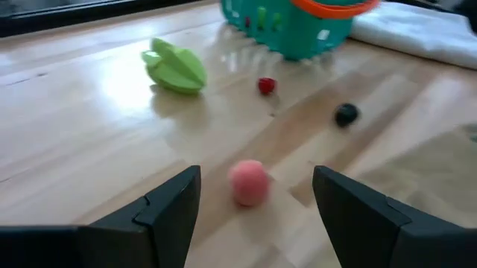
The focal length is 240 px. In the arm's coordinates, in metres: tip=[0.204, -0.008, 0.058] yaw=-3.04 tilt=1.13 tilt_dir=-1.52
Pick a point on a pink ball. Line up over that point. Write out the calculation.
Pink ball: at (250, 182)
Going straight down, the gripper lands at: (242, 244)
Gap right in the image ≈ 0.002 m
Gap up in the image ≈ 0.032 m
Image right, in the arm's axes = (cos(yaw), sin(yaw)) = (cos(-3.04), sin(-3.04)) = (-0.995, -0.101)
Image up, in the arm's axes = (-sin(yaw), cos(yaw)) = (0.101, -0.995)
Move = gap right * image right + gap up * image up = 0.002 * (-0.995, -0.101) + 0.032 * (0.101, -0.995) = (0.001, -0.032) m
New position = tip + move = (0.204, -0.008) + (0.001, -0.032) = (0.205, -0.040) m
Distance to move = sqrt(0.001^2 + (-0.032)^2) = 0.032 m
Lined up already (within 0.02 m)? 0.032 >= 0.02, so no
